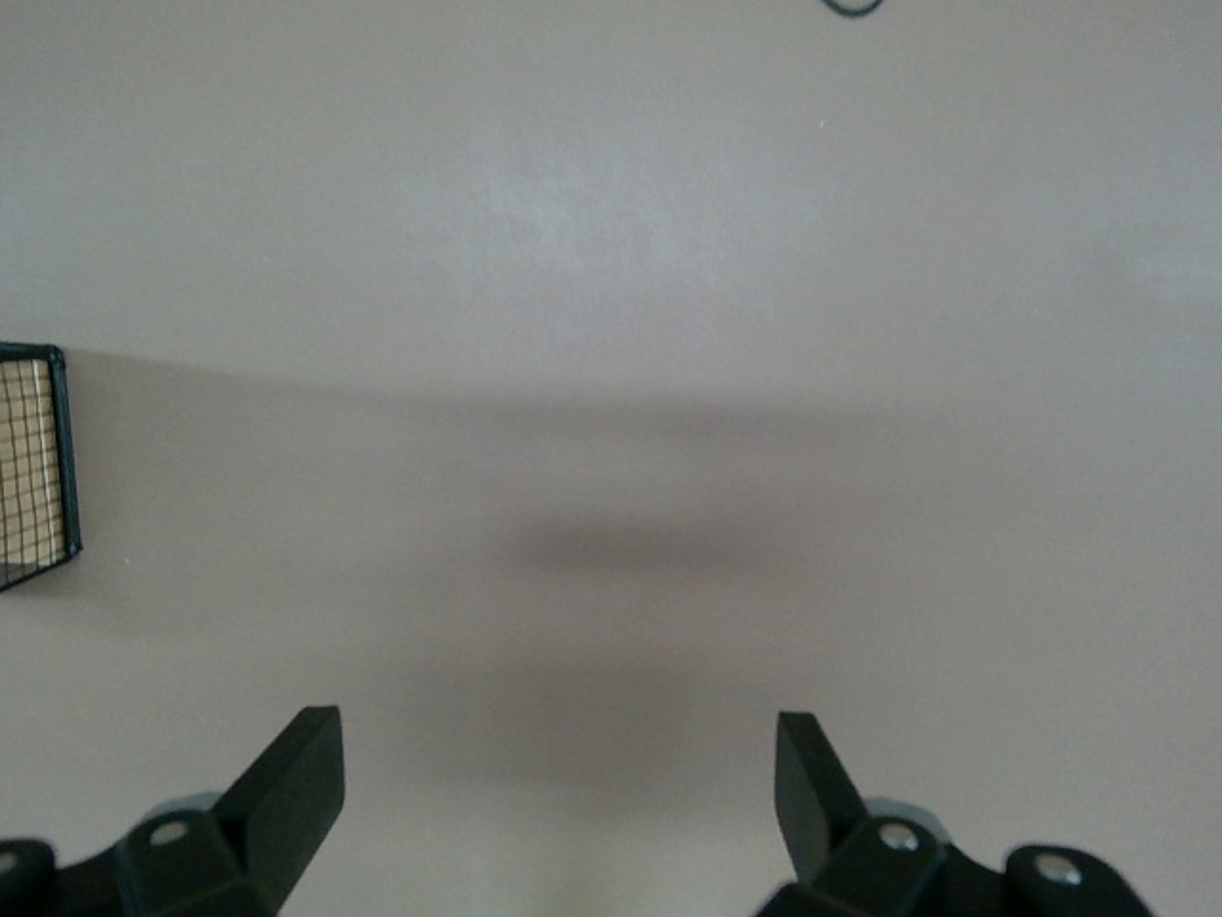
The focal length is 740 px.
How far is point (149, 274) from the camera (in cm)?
51.3
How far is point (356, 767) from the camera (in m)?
0.59
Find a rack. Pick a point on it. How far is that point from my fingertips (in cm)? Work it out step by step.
Where the fingertips would meet: at (567, 730), depth: about 16.4 cm
Rack: at (33, 469), depth: about 51.4 cm
Forward = object depth - fingertip depth = 51.4 - 16.4 = 35.0 cm
Right of the fingertips: about -39.9 cm
Down from the fingertips: about -5.4 cm
Total distance = sqrt(forward^2 + right^2 + down^2) = sqrt(35.0^2 + (-39.9)^2 + (-5.4)^2) = 53.3 cm
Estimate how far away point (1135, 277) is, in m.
0.51
